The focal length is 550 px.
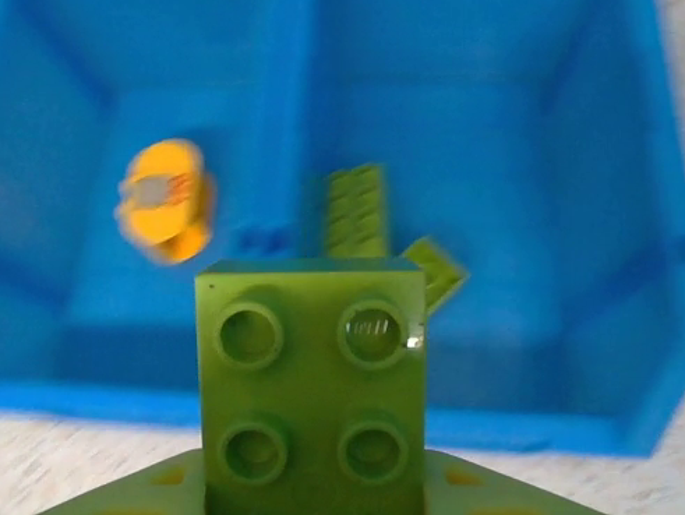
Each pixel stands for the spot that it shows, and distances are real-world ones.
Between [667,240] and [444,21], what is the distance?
17.5cm

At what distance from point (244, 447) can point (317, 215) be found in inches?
7.63

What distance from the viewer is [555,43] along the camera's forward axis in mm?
309

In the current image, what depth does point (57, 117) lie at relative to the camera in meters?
0.302

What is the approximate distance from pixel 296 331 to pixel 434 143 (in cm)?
28.0

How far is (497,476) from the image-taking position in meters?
0.078

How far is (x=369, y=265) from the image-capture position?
0.078m

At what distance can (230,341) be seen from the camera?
7.3cm

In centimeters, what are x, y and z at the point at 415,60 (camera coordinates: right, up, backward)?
(4.3, 11.8, -33.4)

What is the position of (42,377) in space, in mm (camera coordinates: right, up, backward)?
(-164, -66, -285)

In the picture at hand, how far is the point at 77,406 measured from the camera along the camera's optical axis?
0.238 m

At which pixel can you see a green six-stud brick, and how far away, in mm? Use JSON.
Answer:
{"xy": [314, 426], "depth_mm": 75}

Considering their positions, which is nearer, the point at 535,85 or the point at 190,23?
the point at 190,23

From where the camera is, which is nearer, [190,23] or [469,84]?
[190,23]

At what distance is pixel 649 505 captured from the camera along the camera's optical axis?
0.856 ft

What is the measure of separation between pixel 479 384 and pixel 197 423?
0.468ft

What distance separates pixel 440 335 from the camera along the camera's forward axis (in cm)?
29.3

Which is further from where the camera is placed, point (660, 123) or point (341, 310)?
point (660, 123)
